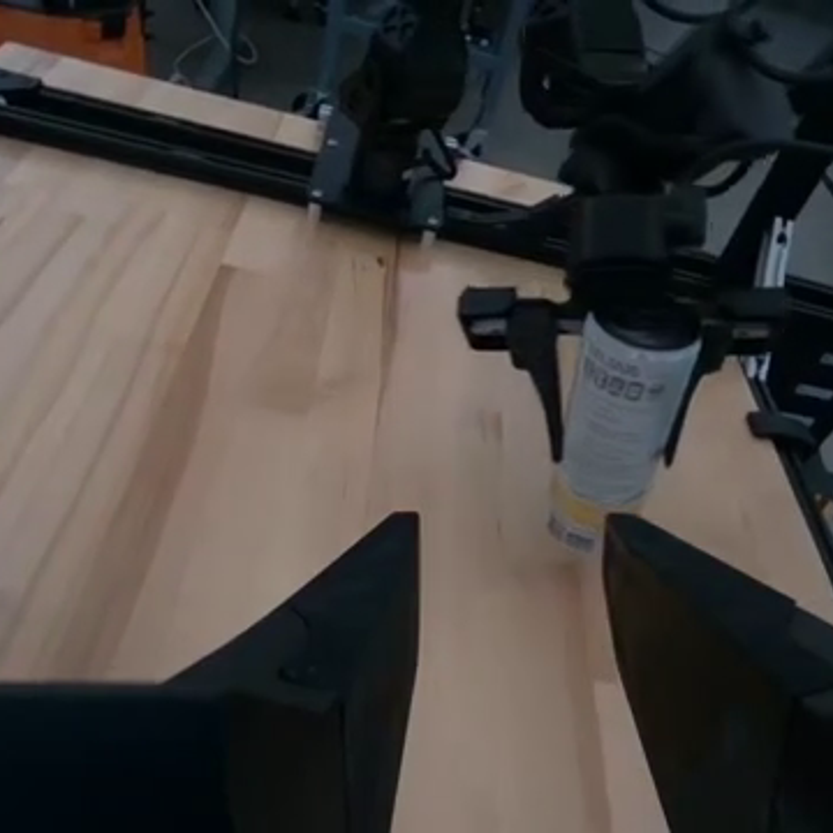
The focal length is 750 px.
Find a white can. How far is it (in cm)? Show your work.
Location: (632, 378)
Edge pixels: (566, 430), (663, 452)
Apparent span = √((663 − 566)² + (452 − 430)²) = 99 px
Real span ≈ 5.4 cm
Depth = focal length × real span / apparent span = 750 × 5.4 / 99 = 40.9 cm
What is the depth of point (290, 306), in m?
0.59
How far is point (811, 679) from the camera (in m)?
0.06
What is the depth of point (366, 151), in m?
0.67
